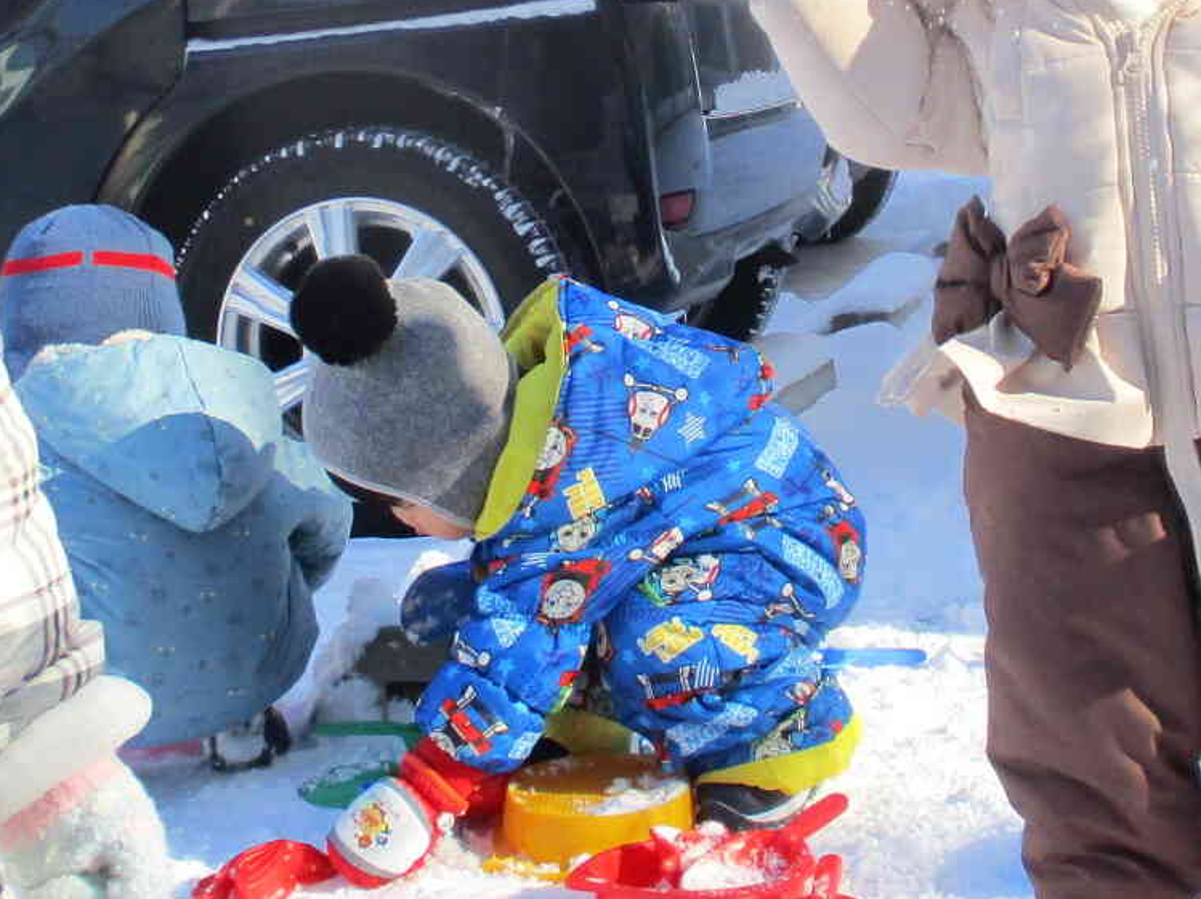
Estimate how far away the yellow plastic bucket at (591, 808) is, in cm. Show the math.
Edge pixels: (488, 866), (687, 786)
Real size ≈ 26.2 cm
Size in pixels = √((687 - 488)² + (866 - 786)²) = 214 px
Focal length ≈ 2230 px
Distance from the camera = focal length · real size / size in pixels = 2230 · 26.2 / 214 = 273.0 cm
